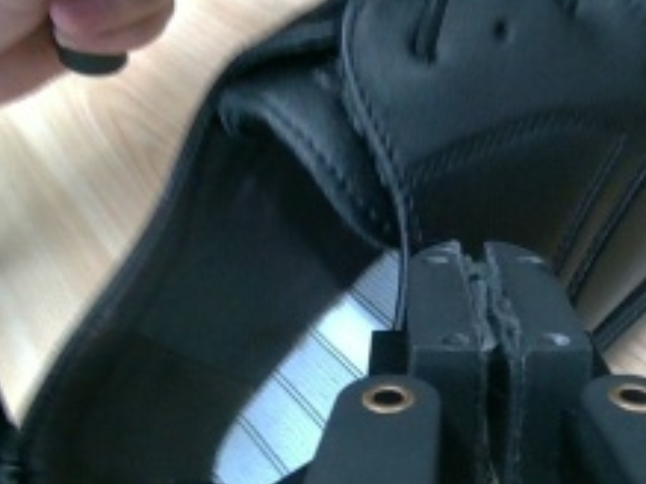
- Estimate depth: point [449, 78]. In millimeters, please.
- It's roughly 103 mm from the lens.
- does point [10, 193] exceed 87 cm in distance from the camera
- no
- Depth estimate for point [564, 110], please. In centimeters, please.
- I'd estimate 10.6 cm.
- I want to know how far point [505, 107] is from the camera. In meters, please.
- Looks like 0.104 m.
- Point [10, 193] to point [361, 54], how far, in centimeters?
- Estimated: 33.2 cm.
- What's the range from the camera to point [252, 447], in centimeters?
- Roughly 21.0 cm.
